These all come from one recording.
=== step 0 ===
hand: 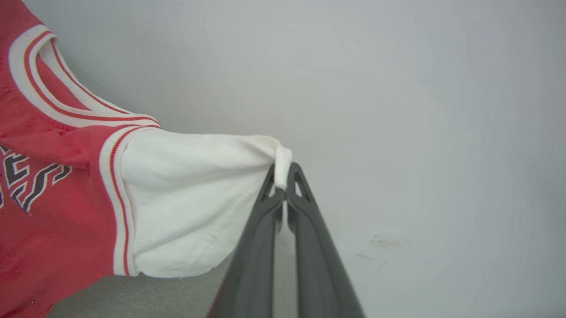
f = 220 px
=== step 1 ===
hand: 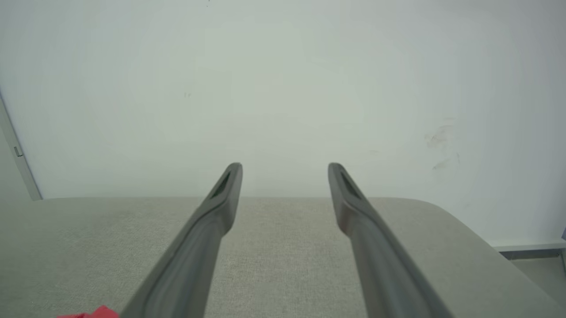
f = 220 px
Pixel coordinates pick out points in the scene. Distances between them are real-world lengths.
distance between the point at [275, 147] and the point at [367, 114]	0.28 m.
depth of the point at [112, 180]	0.74 m.
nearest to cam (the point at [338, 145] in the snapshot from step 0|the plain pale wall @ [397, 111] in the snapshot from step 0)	The plain pale wall @ [397, 111] in the snapshot from step 0.
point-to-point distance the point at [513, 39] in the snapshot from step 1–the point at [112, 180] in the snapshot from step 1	1.28 m.
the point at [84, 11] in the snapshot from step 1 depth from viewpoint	0.58 m.
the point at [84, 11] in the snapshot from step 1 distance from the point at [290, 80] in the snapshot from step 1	0.62 m.
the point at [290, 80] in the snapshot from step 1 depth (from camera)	0.60 m.
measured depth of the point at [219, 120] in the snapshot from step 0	0.52 m.
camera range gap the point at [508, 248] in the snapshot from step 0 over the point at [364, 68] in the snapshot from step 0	0.11 m.
